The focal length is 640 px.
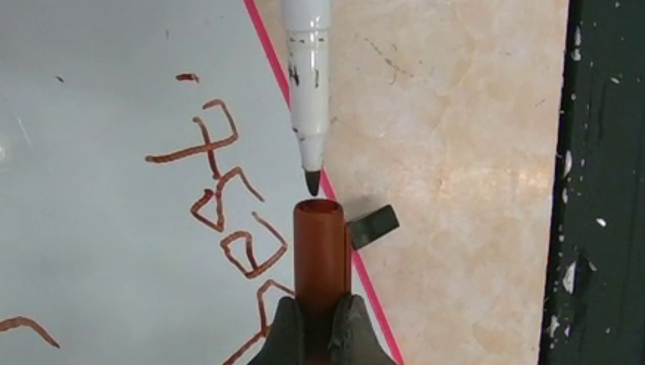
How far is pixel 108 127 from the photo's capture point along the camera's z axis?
0.243m

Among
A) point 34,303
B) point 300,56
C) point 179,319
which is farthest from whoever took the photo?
point 179,319

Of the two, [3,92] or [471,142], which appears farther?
[471,142]

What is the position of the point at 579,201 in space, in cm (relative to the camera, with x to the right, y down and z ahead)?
(14.4, 1.1, 35.7)

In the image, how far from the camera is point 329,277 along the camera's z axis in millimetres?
138

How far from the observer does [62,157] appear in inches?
8.93

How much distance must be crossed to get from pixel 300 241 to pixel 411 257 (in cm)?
22.8

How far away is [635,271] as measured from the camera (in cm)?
36.1

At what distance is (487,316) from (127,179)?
22.2 cm

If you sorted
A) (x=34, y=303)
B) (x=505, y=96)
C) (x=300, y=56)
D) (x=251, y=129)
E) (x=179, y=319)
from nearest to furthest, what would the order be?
(x=300, y=56) → (x=34, y=303) → (x=179, y=319) → (x=251, y=129) → (x=505, y=96)

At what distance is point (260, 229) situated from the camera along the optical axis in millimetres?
286

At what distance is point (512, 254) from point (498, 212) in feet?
0.087

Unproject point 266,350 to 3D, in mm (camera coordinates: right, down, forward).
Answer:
(-10, 29, 110)

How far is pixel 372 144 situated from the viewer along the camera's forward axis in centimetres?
35.1

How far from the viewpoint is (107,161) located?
9.43 inches

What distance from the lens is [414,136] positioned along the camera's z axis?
0.352 m

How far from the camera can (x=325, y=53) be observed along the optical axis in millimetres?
126

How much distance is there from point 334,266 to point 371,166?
21.7cm

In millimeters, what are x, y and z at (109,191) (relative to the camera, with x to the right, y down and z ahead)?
(-79, 4, 237)

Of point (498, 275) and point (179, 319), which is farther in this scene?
point (498, 275)

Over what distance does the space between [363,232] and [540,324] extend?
0.424 feet

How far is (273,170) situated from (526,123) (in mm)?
147

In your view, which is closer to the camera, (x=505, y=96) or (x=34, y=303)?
(x=34, y=303)
